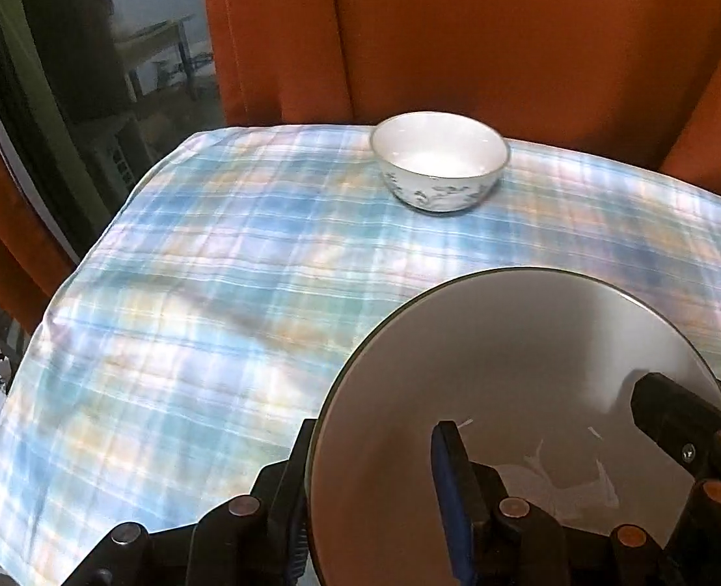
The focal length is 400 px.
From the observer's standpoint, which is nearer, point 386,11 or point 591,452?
point 591,452

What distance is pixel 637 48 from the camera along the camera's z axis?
0.310 meters

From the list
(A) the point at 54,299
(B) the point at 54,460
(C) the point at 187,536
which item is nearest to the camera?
(C) the point at 187,536

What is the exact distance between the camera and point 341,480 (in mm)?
93

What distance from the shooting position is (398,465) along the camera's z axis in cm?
11.2

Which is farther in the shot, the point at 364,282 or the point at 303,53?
the point at 303,53

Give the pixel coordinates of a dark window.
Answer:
[49,68]

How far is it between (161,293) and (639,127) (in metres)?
0.571

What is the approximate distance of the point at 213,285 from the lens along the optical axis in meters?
0.334

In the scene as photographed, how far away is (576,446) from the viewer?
12.2 centimetres

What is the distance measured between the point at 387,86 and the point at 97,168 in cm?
119.9

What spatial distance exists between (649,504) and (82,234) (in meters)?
1.387

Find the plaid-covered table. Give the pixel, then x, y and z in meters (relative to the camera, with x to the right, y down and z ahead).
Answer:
(218,289), at (-0.122, -0.004, 0.331)

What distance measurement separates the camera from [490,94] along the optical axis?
42.8 cm

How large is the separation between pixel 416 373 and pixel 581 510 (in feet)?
0.271

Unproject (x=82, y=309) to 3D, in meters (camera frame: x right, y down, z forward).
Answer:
(-0.273, 0.010, 0.324)

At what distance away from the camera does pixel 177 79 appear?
191.2 cm

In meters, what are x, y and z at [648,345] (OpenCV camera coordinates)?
(0.092, 0.015, 0.104)

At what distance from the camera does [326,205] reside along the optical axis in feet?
1.283
